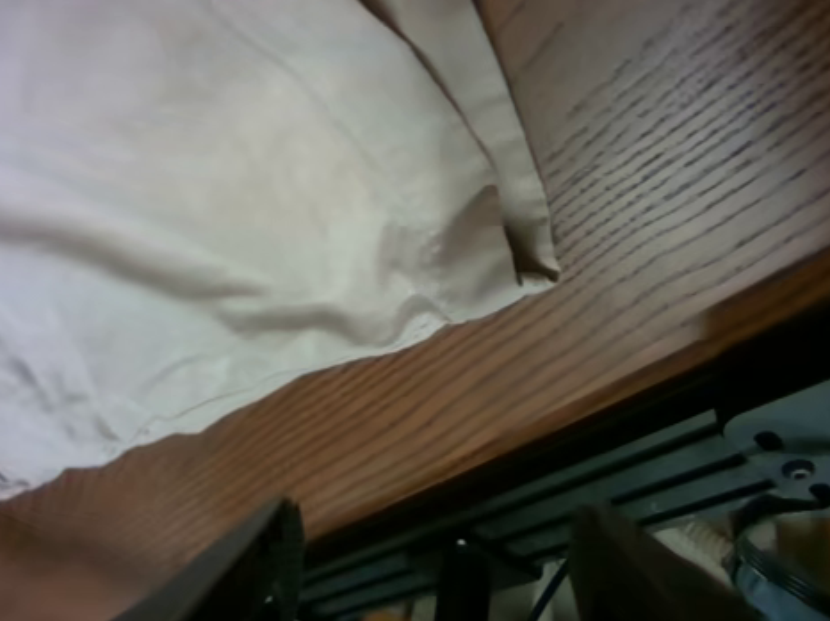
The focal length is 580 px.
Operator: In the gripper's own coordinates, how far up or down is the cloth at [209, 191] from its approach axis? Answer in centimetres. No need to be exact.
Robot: 3 centimetres up
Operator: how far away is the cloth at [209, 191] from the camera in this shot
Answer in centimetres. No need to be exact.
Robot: 18 centimetres
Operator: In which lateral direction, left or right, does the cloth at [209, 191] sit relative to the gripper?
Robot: left
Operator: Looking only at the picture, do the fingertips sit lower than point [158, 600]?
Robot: no
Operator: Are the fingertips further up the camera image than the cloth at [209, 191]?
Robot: no
